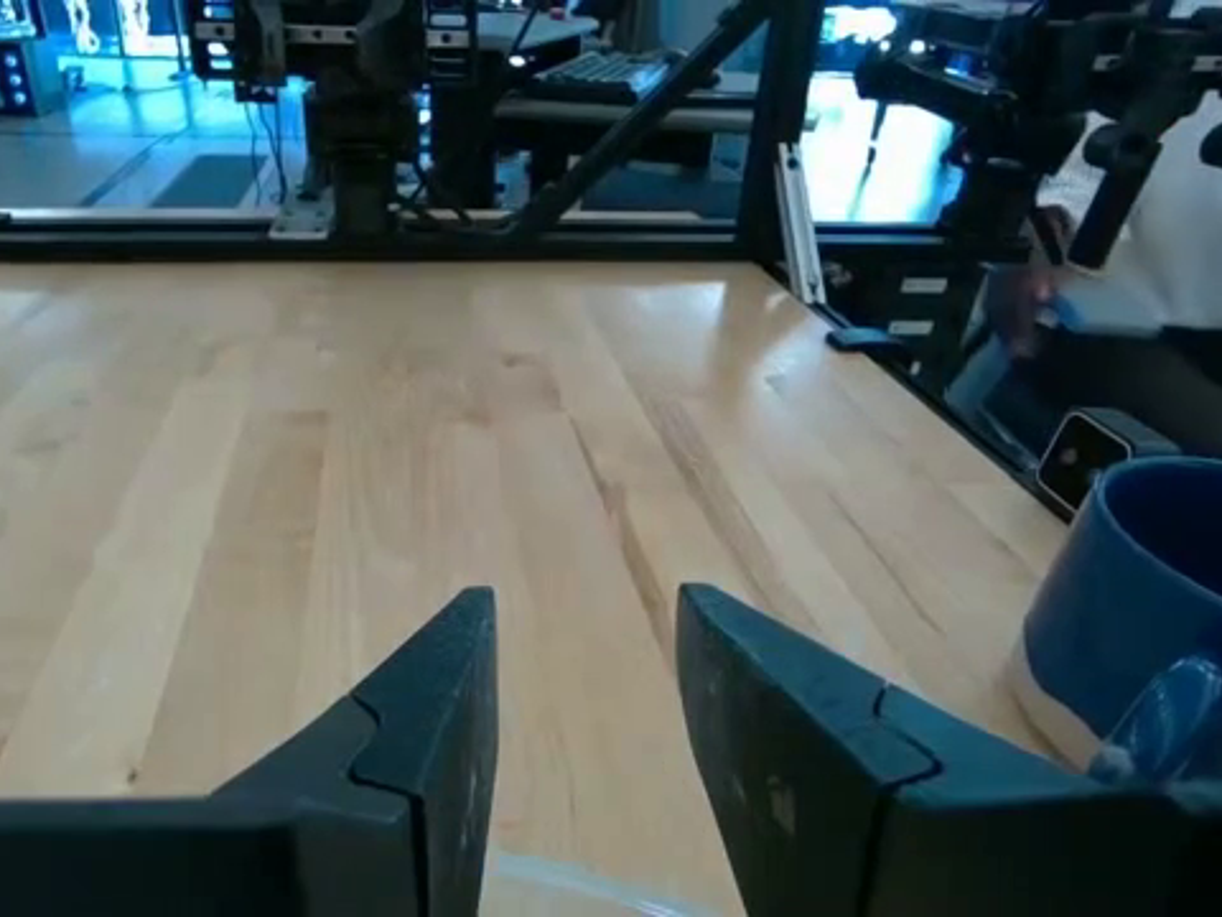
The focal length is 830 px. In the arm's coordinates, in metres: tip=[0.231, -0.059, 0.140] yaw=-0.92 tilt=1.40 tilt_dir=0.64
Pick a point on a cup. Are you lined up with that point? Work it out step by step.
Cup: at (1164, 653)
Where the gripper would land if lowered vertically: below the image
Error right in the image ≈ 0.186 m
Error up in the image ≈ 0.093 m
Image right, in the arm's axes = (cos(yaw), sin(yaw)) = (cos(-0.92), sin(-0.92)) = (0.606, -0.796)
Image up, in the arm's axes = (-sin(yaw), cos(yaw)) = (0.796, 0.606)
Move = error right × image right + error up × image up = 0.186 × (0.606, -0.796) + 0.093 × (0.796, 0.606) = (0.187, -0.092) m
Target = tip + move = (0.231, -0.059) + (0.187, -0.092) = (0.418, -0.151) m
Length of the move = √(0.187² + (-0.092)²) = 0.208 m
Lined up (within 0.02 m)? 0.208 ≥ 0.02, so no
